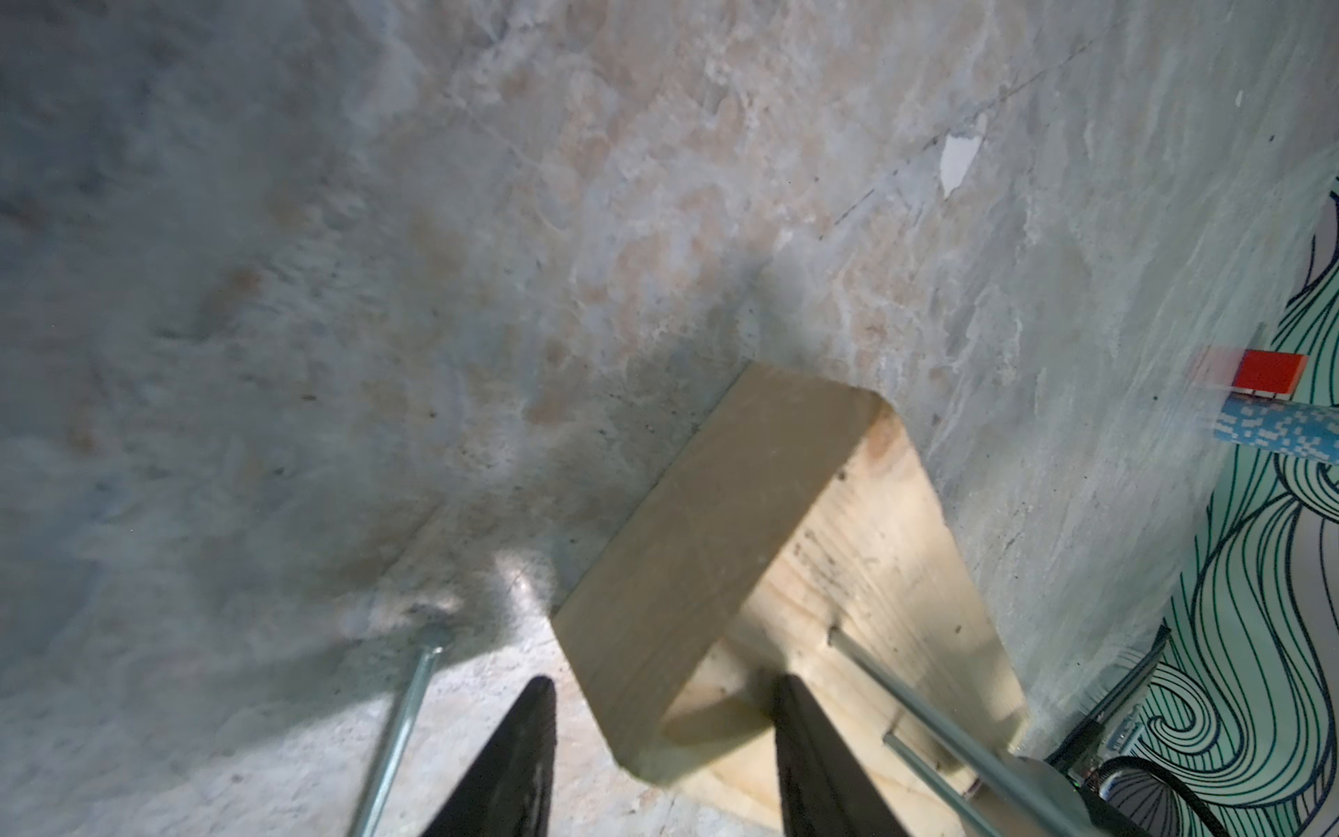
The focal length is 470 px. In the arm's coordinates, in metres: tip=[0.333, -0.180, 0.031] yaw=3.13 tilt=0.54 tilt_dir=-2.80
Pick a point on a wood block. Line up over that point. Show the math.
Wood block: pixel (788, 536)
Going straight down, the gripper lands at: (661, 692)
Error right in the image ≈ 0.020 m
Error up in the image ≈ 0.033 m
Image right, in the arm's axes = (cos(yaw), sin(yaw)) = (cos(3.13), sin(3.13)) = (-1.000, 0.012)
Image up, in the arm's axes = (-sin(yaw), cos(yaw)) = (-0.012, -1.000)
Move = error right × image right + error up × image up = 0.020 × (-1.000, 0.012) + 0.033 × (-0.012, -1.000) = (-0.020, -0.033) m
Target = tip + move = (0.333, -0.180) + (-0.020, -0.033) = (0.313, -0.213) m
Distance to move = √((-0.020)² + (-0.033)²) = 0.039 m
Lined up to begin with (within 0.02 m)? 0.039 ≥ 0.02, so no
